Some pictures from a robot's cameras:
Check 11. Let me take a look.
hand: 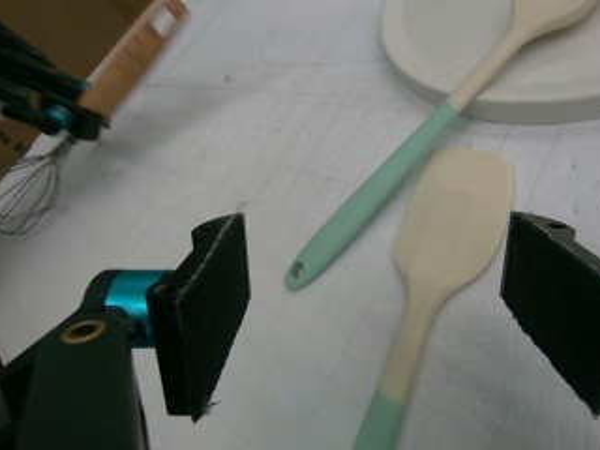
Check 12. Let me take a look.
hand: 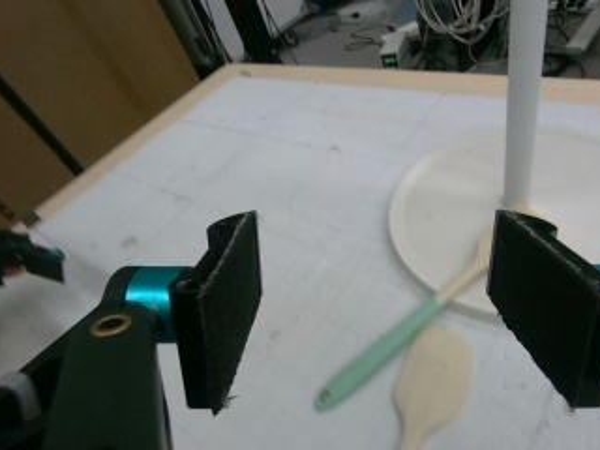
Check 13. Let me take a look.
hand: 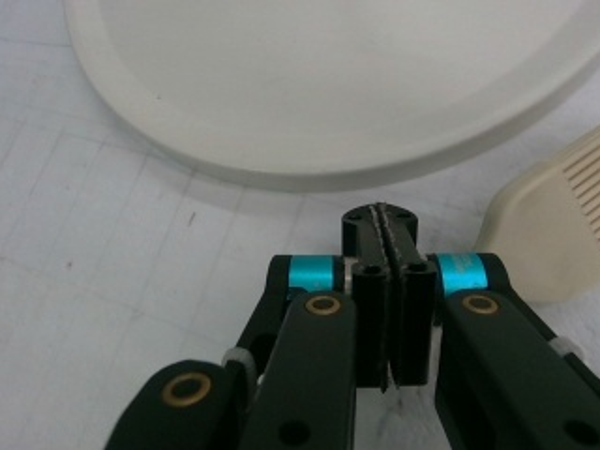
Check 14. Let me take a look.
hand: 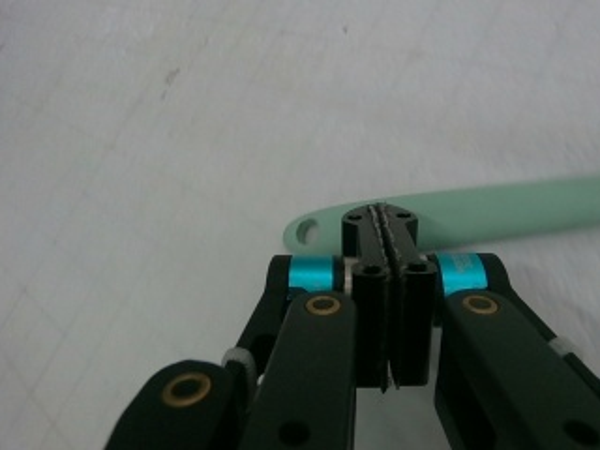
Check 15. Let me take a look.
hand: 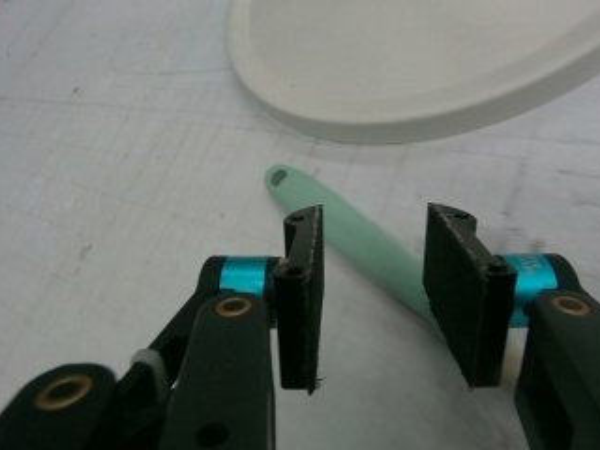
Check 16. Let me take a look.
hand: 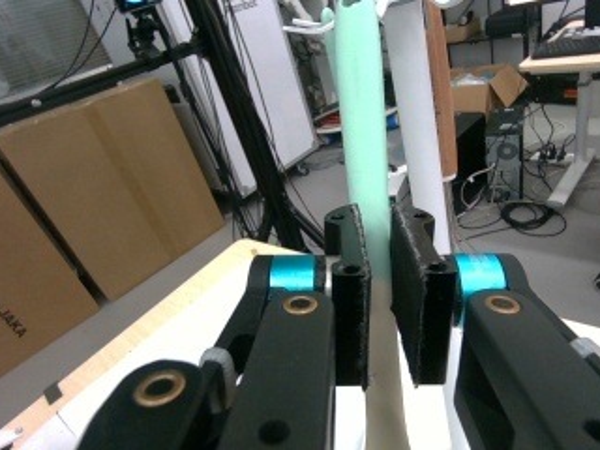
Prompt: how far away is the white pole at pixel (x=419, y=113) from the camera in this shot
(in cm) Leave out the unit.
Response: 20.7

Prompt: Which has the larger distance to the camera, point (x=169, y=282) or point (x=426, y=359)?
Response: point (x=169, y=282)

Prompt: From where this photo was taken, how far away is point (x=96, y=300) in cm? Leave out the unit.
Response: 211.1

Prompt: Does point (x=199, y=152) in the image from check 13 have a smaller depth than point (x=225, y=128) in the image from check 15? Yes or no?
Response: Yes

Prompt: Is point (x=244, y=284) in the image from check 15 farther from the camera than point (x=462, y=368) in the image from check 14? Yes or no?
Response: Yes

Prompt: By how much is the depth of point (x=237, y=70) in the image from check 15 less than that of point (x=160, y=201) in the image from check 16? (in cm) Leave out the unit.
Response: 197.7

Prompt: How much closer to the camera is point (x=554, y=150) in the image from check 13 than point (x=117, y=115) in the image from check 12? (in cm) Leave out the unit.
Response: 186.0

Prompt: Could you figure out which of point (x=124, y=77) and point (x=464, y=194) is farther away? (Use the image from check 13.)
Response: point (x=124, y=77)

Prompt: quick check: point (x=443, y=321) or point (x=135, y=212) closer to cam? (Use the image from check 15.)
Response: point (x=443, y=321)

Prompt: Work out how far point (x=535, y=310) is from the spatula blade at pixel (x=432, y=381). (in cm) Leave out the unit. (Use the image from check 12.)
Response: 19.2

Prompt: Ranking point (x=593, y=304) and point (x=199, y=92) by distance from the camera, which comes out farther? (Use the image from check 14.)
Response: point (x=199, y=92)

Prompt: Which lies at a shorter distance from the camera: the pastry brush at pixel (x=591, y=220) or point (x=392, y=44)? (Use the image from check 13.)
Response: pastry brush at pixel (x=591, y=220)

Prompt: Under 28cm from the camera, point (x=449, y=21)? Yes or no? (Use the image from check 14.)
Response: Yes

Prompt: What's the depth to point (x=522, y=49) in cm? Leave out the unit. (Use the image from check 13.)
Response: 10.1

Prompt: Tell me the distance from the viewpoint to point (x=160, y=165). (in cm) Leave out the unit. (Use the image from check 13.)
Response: 13.7

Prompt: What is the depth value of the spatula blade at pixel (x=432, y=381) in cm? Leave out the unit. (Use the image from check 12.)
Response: 25.0

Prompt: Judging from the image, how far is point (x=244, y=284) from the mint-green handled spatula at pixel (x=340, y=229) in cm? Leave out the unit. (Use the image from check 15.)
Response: 6.2

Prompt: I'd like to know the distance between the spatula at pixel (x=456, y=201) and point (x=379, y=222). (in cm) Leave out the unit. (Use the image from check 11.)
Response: 3.4

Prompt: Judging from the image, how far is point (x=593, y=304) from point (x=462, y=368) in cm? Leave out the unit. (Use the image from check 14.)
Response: 4.3

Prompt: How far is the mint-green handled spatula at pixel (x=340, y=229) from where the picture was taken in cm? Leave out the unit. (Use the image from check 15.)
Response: 13.9

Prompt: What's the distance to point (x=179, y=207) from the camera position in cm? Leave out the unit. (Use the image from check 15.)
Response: 18.7

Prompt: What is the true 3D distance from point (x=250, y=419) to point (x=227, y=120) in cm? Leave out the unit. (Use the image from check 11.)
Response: 20.4

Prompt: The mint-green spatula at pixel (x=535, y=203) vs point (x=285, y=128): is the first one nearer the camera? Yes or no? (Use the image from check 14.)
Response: Yes

